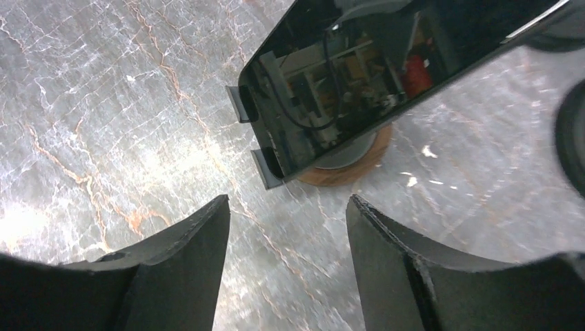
Prompt: Is the bare table at (103, 103) nearer than 50 cm to the camera or not?
Response: Yes.

Prompt: camera to the surface at (77, 78) distance pls
Response: Roughly 22.2 cm from the viewpoint.

Prompt: what is distance between the surface at (77, 78) and the stand at (348, 164)
Response: My estimate is 21.1 cm.

